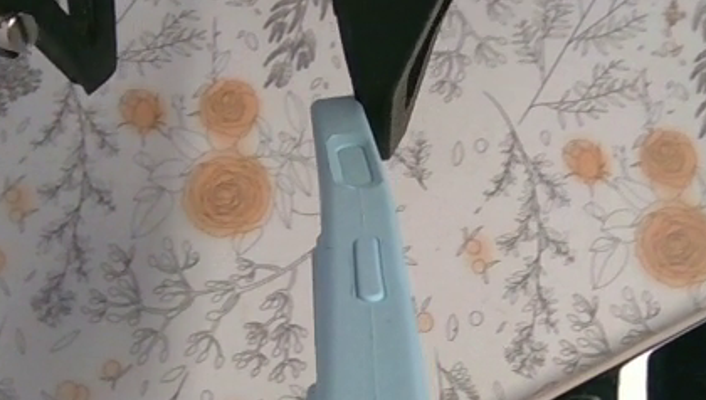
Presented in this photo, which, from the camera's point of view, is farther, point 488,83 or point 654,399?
point 488,83

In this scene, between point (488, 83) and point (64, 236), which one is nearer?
point (64, 236)

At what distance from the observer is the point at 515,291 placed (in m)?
0.317

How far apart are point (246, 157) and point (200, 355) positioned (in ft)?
0.294

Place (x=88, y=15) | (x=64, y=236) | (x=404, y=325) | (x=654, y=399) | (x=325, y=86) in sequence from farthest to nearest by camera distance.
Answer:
(x=325, y=86)
(x=64, y=236)
(x=654, y=399)
(x=88, y=15)
(x=404, y=325)

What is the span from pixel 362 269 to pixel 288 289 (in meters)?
0.215

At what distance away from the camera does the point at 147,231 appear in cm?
31.8

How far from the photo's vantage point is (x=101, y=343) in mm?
303

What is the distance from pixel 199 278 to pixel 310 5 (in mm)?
138

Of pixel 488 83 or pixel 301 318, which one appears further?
pixel 488 83

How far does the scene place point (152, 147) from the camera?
328 millimetres

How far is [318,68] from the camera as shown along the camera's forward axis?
342mm

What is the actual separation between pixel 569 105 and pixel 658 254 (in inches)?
3.14

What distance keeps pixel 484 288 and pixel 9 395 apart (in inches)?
8.10

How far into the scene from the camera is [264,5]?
34.9cm

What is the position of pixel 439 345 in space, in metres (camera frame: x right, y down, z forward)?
(0.037, 0.063, 0.309)

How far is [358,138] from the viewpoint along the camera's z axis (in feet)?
0.480

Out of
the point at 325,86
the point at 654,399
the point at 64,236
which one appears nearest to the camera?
the point at 654,399

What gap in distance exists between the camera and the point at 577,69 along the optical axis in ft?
1.140

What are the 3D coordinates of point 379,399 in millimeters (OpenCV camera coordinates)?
(3, 22, 80)

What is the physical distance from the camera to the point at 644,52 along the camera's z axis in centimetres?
35.1

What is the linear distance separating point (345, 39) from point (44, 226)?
21.6cm

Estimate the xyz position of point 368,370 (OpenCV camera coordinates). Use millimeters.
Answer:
(2, 20, 84)
